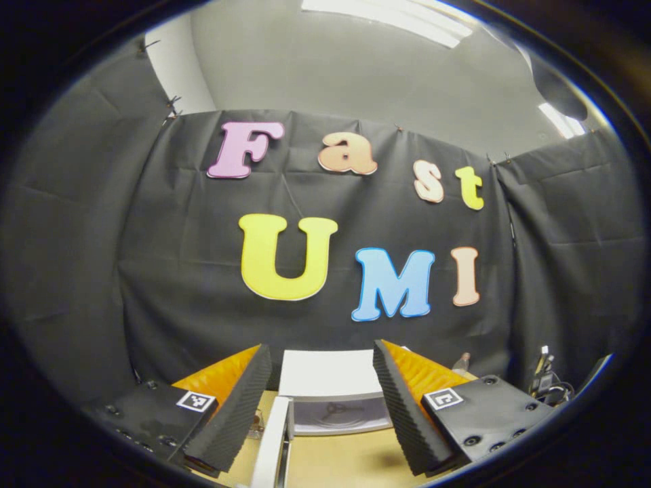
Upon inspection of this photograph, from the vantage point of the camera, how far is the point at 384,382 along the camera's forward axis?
0.346ft

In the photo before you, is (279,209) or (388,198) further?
(388,198)

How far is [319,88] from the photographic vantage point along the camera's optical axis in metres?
1.595

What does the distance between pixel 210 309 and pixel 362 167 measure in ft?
2.761

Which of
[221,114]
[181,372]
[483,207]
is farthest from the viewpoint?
[483,207]

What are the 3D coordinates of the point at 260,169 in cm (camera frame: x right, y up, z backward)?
(-25.0, 33.0, -77.3)

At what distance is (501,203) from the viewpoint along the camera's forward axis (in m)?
0.952

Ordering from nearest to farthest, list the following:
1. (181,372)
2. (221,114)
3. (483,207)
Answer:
(181,372)
(221,114)
(483,207)

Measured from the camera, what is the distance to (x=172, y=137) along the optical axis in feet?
2.289

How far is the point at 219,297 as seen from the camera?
0.636 meters

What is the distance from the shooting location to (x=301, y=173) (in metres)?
0.801

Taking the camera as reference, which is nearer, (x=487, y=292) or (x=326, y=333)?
(x=326, y=333)

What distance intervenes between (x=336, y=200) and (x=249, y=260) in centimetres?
40.2

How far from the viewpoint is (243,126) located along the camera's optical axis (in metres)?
0.787

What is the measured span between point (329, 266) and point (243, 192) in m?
0.441

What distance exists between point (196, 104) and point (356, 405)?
2631 millimetres

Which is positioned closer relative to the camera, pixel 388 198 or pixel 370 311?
pixel 370 311

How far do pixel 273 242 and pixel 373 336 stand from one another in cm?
53.7

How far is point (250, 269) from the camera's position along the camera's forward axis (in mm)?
683

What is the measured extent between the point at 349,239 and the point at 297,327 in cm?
40.1

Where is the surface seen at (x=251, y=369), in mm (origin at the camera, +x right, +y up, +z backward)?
(-43, -85, -103)

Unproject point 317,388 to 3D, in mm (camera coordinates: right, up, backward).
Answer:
(-16, -381, -397)

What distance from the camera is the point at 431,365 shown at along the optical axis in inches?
3.98
